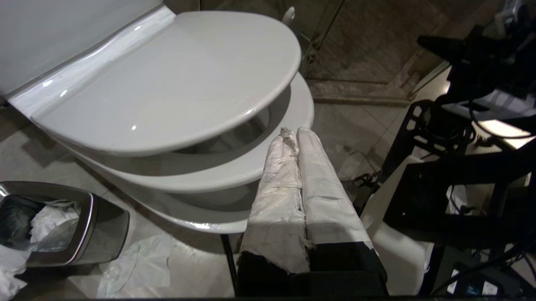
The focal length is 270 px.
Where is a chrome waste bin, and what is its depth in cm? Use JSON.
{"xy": [99, 231], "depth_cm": 69.1}
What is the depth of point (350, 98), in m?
1.176
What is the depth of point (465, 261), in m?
0.527
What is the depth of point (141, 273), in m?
0.863
